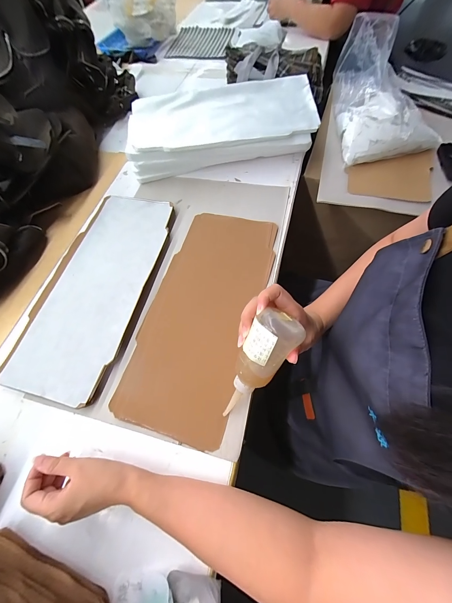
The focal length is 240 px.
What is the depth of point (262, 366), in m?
0.298
